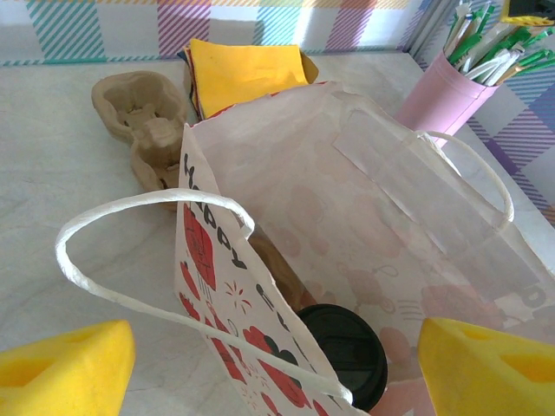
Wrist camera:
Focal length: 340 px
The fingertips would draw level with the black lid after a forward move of 126 millimeters.
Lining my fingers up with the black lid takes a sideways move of 62 millimeters to the right.
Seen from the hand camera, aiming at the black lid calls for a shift down.
